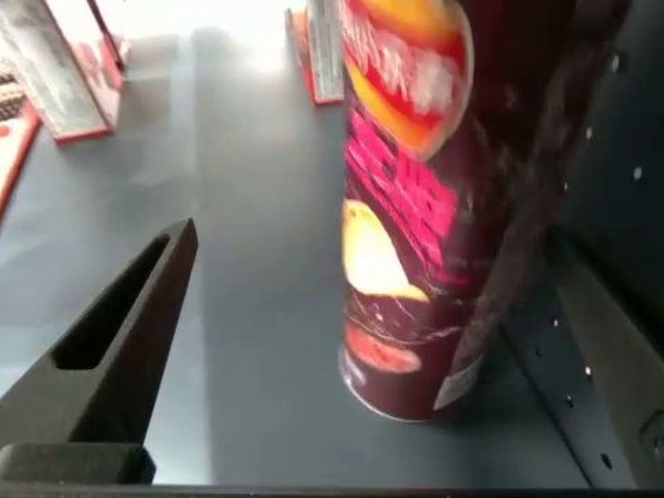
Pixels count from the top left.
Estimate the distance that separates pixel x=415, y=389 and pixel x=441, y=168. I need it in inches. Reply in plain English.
That's roughly 4 inches.
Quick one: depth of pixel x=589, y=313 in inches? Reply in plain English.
The camera is 4 inches from pixel x=589, y=313.
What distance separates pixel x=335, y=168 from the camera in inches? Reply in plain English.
13 inches.
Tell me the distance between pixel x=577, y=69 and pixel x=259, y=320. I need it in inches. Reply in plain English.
The distance is about 8 inches.
